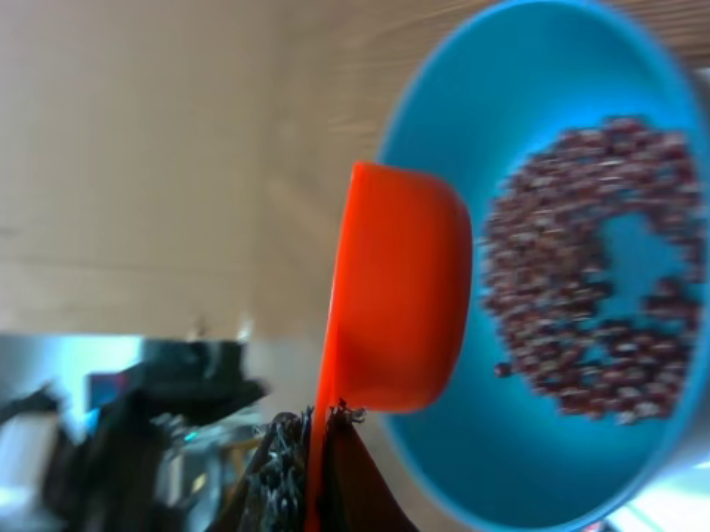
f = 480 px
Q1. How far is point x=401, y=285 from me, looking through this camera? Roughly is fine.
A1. Estimated at 10 centimetres.

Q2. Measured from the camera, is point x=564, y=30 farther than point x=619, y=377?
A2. No

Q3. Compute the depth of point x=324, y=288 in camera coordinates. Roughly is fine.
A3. 57 centimetres from the camera.

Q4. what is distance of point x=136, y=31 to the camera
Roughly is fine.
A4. About 77 centimetres from the camera.

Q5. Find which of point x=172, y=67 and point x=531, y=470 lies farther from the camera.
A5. It would be point x=172, y=67.

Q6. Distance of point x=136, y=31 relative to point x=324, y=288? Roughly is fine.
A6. About 57 centimetres.

